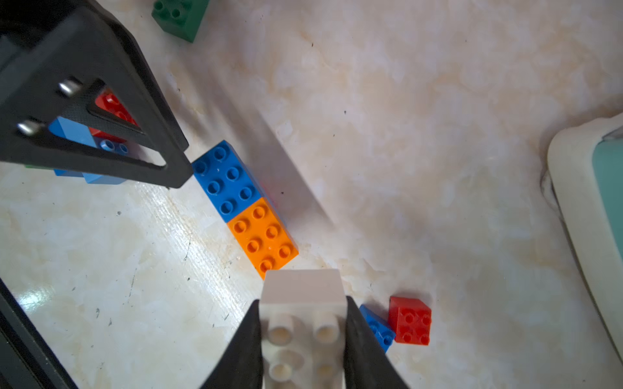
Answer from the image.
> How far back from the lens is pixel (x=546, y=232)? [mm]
The camera is 237 mm from pixel (x=546, y=232).
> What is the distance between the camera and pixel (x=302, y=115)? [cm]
Somewhere near 22.4 cm.
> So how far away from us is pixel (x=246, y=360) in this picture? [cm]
6.4 cm.
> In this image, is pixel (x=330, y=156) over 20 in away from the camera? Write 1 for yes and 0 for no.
0
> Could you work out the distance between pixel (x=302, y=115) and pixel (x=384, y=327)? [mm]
206 mm or so.
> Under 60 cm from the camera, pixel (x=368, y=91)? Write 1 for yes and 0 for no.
1
